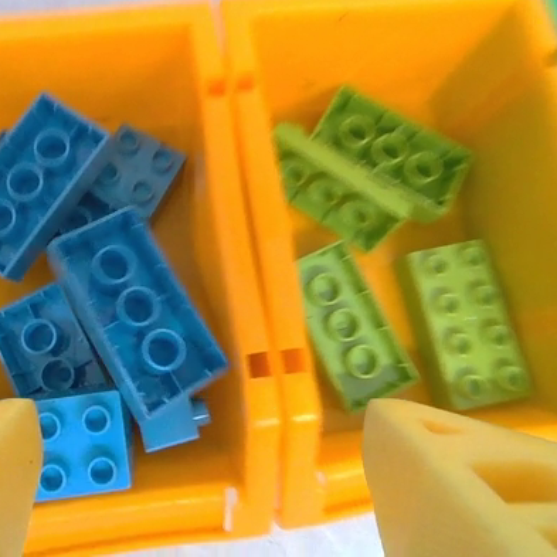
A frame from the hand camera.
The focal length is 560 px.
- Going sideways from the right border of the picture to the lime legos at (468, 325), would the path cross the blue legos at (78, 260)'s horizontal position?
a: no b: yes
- a
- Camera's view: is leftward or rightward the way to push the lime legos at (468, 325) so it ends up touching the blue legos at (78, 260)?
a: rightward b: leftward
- b
